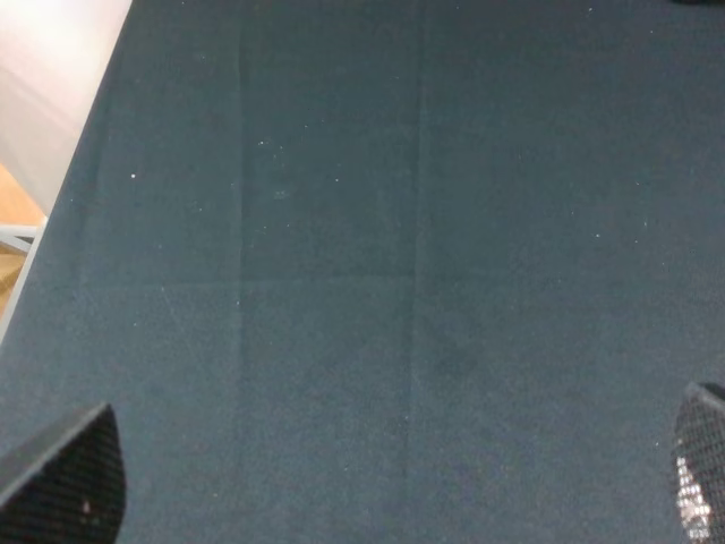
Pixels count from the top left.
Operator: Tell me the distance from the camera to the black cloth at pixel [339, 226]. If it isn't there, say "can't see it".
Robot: ~0.414 metres
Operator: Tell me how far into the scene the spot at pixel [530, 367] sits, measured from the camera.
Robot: ~0.362 metres
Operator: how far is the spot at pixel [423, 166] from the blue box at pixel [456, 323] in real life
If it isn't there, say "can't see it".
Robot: can't see it
